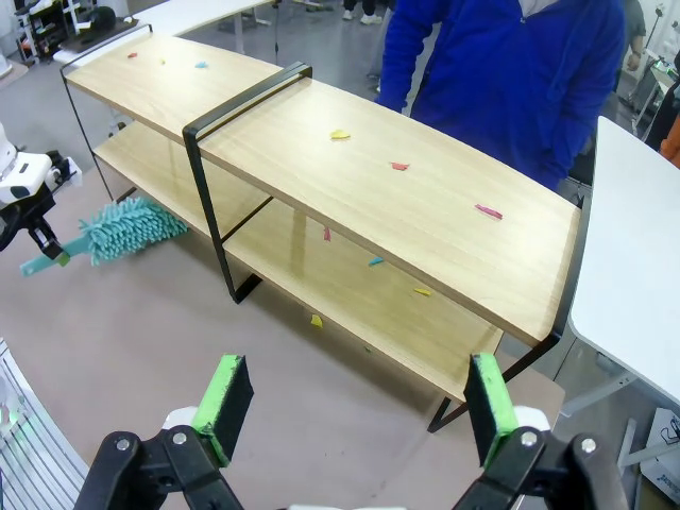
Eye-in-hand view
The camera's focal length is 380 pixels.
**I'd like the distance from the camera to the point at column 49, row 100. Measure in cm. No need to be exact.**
262 cm from the camera.

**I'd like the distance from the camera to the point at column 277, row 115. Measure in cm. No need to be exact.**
43 cm from the camera.

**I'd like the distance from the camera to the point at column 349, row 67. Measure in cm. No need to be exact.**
271 cm from the camera.

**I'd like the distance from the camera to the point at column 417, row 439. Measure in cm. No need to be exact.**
55 cm from the camera.

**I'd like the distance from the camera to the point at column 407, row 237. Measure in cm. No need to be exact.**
33 cm from the camera.

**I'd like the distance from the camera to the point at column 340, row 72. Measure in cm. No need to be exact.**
265 cm from the camera.

